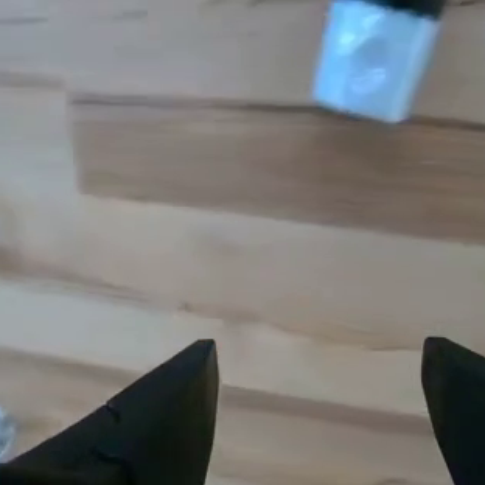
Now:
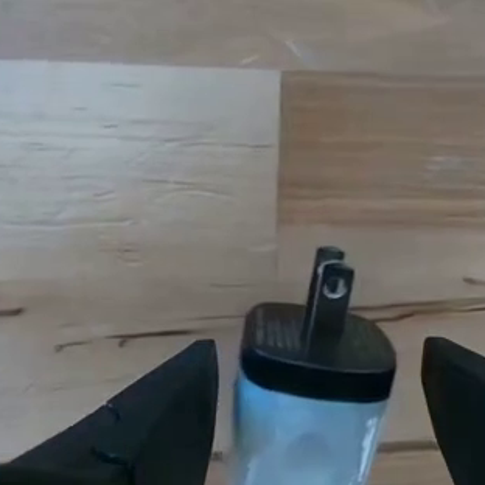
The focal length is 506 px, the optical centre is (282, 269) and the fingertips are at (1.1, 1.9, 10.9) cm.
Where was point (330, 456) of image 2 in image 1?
[388, 60]
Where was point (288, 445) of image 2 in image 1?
[357, 46]
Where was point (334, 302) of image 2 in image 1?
out of view
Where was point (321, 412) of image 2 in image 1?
[385, 20]
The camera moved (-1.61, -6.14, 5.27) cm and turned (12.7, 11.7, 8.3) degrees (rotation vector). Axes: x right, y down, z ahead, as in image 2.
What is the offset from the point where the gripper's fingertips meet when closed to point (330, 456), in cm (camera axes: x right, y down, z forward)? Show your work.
Match in image 1: (388, 60)
Lens distortion: small
With the camera's turn undone = (388, 60) rotated by (-12.7, -11.7, -8.3) degrees = (259, 180)
Shift in y = 180 − 456 = -276 px
Pixels from centre = 180 − 269 = -89 px
Depth = (focal length × move down − pixels from centre × move ahead) ÷ shift = (506 × (-6.14) − (-89) × 5.27) ÷ (-276) = (-3106.84 − (-469.03)) ÷ (-276) = -2637.81 ÷ (-276) = 9.6 cm
Right of the camera = (x − centre x) × depth ÷ focal length = (330 − 282) × 9.6 ÷ 506 = 0.9 cm
Down from the camera = (y − centre y) × depth ÷ focal length = (456 − 269) × 9.6 ÷ 506 = 3.5 cm
Offset = (right, down, depth) − fingertips = (0.9, 3.5, 9.6) − (1.1, 1.9, 10.9) = (-0.2, 1.6, -1.3) cm
If I closed now, would that point be between the fingertips? maybe
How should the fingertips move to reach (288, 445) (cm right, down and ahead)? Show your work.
Match in image 1: (357, 46)
Lens distortion: small
With the camera's turn undone = (357, 46) rotated by (-12.7, -11.7, -8.3) degrees = (229, 170)
Shift in y = 170 − 445 = -275 px
Pixels from centre = 170 − 269 = -99 px
Depth = (focal length × move down − pixels from centre × move ahead) ÷ shift = (506 × (-6.14) − (-99) × 5.27) ÷ (-275) = (-3106.84 − (-521.73)) ÷ (-275) = -2585.11 ÷ (-275) = 9.4 cm
Right of the camera = (x − centre x) × depth ÷ focal length = (288 − 282) × 9.4 ÷ 506 = 0.1 cm
Down from the camera = (y − centre y) × depth ÷ focal length = (445 − 269) × 9.4 ÷ 506 = 3.3 cm
Offset = (right, down, depth) − fingertips = (0.1, 3.3, 9.4) − (1.1, 1.9, 10.9) = (-1.0, 1.4, -1.5) cm
If I closed now, would that point be between the fingertips? yes
